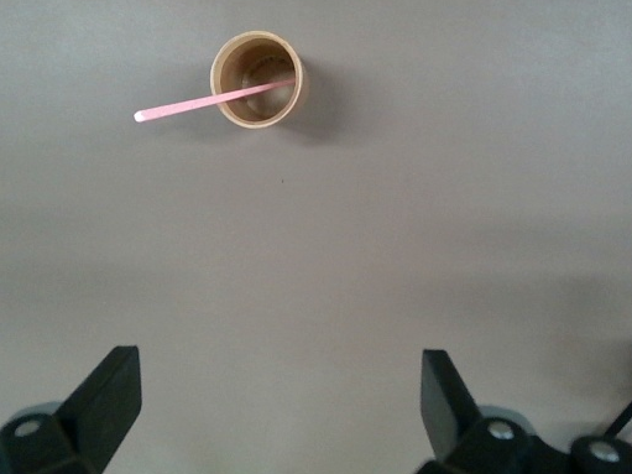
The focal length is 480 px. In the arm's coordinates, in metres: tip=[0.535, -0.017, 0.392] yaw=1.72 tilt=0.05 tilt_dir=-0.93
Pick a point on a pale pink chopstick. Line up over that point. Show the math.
Pale pink chopstick: pixel (172, 109)
Going straight down, the gripper lands at: (318, 191)
Offset right in the picture ≈ -0.108 m
Offset up in the picture ≈ 0.091 m
Picture right, in the arm's axes = (cos(yaw), sin(yaw)) = (cos(1.72), sin(1.72)) = (-0.149, 0.989)
Picture up, in the arm's axes = (-sin(yaw), cos(yaw)) = (-0.989, -0.149)
Move = offset right × picture right + offset up × picture up = -0.108 × (-0.149, 0.989) + 0.091 × (-0.989, -0.149) = (-0.074, -0.120) m
Goal = tip + move = (0.535, -0.017) + (-0.074, -0.120) = (0.461, -0.137) m
Length of the move = √((-0.074)² + (-0.120)²) = 0.141 m
Already lined up (within 0.02 m)? 0.141 ≥ 0.02, so no
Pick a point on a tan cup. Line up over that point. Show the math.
Tan cup: pixel (257, 57)
Going straight down, the gripper lands at: (318, 191)
Offset right in the picture ≈ -0.058 m
Offset up in the picture ≈ 0.144 m
Picture right, in the arm's axes = (cos(yaw), sin(yaw)) = (cos(1.72), sin(1.72)) = (-0.149, 0.989)
Picture up, in the arm's axes = (-sin(yaw), cos(yaw)) = (-0.989, -0.149)
Move = offset right × picture right + offset up × picture up = -0.058 × (-0.149, 0.989) + 0.144 × (-0.989, -0.149) = (-0.134, -0.079) m
Goal = tip + move = (0.535, -0.017) + (-0.134, -0.079) = (0.401, -0.096) m
Length of the move = √((-0.134)² + (-0.079)²) = 0.156 m
Already lined up (within 0.02 m)? 0.156 ≥ 0.02, so no
